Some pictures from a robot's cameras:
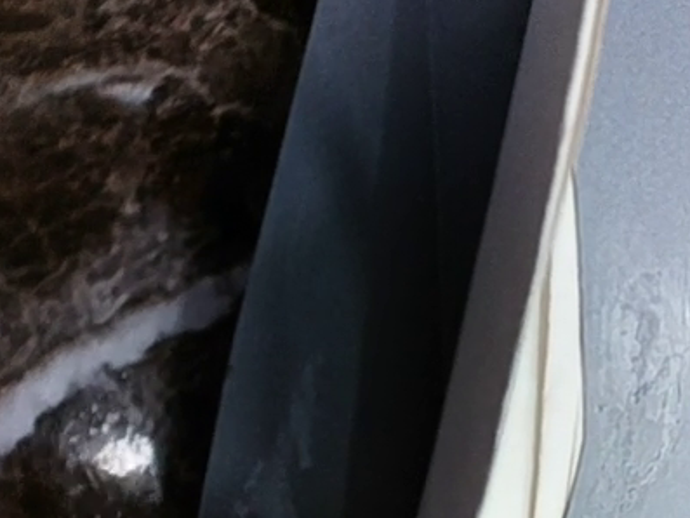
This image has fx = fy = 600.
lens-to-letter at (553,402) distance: 10.6 cm
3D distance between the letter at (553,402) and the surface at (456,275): 3.4 cm
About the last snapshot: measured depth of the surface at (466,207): 9.6 cm
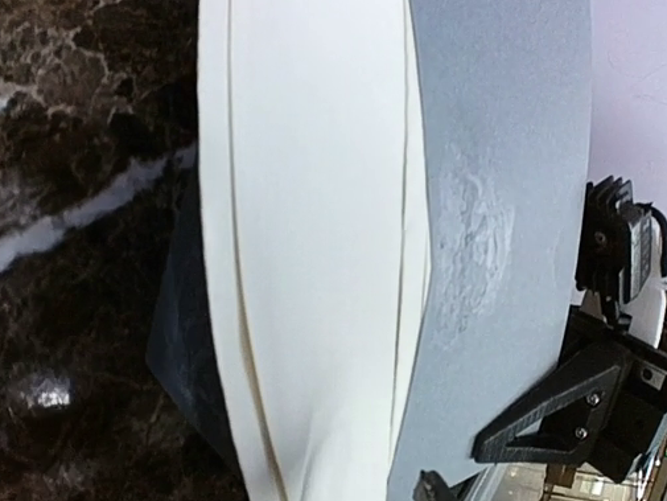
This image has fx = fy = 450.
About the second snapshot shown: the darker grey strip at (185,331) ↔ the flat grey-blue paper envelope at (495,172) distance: 11.1 cm
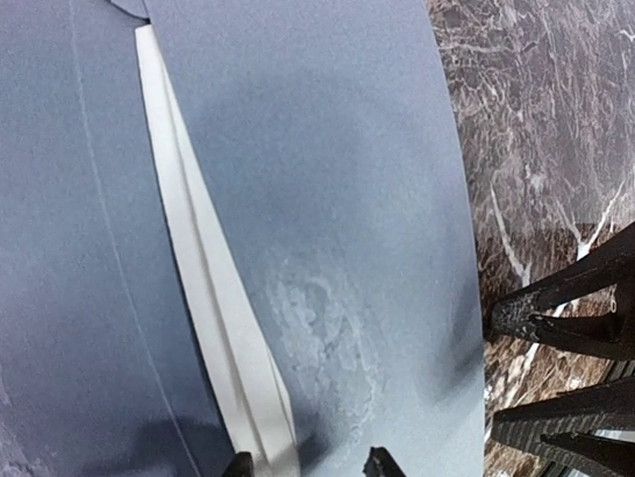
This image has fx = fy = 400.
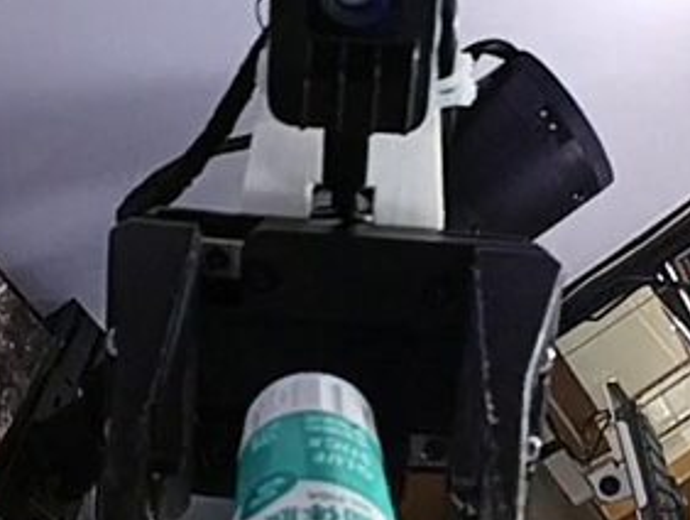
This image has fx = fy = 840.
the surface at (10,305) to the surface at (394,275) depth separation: 50.2 cm
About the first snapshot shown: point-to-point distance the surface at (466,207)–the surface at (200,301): 4.7 cm
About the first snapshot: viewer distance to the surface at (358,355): 8.7 cm
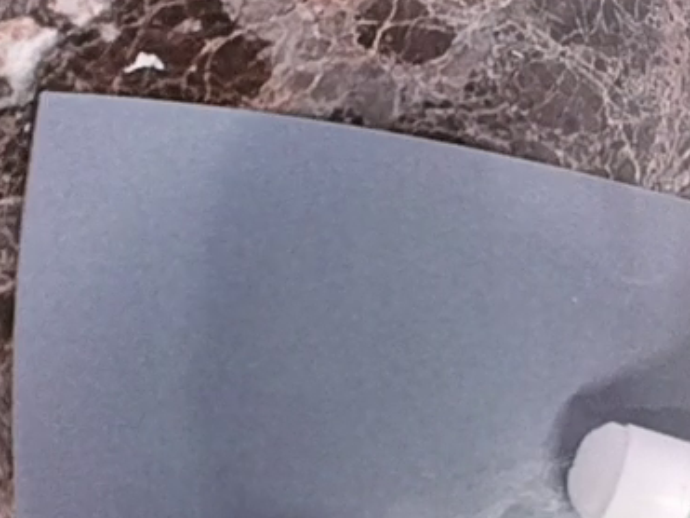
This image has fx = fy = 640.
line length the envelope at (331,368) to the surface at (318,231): 2.2 cm
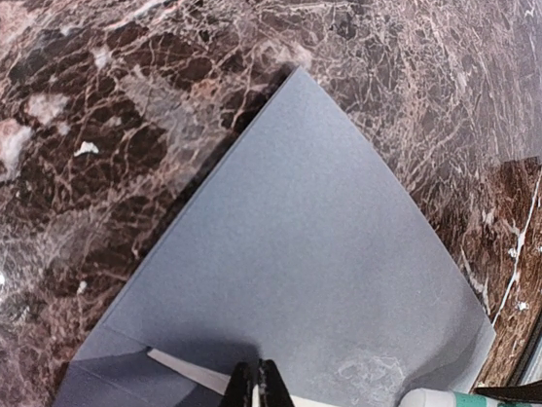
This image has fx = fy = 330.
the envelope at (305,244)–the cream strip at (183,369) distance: 5.3 cm
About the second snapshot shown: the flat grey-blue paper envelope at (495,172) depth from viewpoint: 14.7 cm
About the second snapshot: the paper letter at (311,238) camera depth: 11.2 cm
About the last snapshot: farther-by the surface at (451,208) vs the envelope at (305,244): 4.2 cm
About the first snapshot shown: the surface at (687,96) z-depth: 10.3 cm
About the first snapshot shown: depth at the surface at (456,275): 9.6 cm
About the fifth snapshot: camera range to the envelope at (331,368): 10.4 cm
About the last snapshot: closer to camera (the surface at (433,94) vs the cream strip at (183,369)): the cream strip at (183,369)
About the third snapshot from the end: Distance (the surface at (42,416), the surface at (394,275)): 51.5 cm
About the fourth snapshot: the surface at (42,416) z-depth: 62.7 cm
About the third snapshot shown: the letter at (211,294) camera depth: 8.8 cm
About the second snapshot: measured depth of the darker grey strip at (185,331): 9.9 cm
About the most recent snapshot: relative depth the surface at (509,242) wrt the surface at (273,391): 11.5 cm
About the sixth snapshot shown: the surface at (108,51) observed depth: 7.6 cm
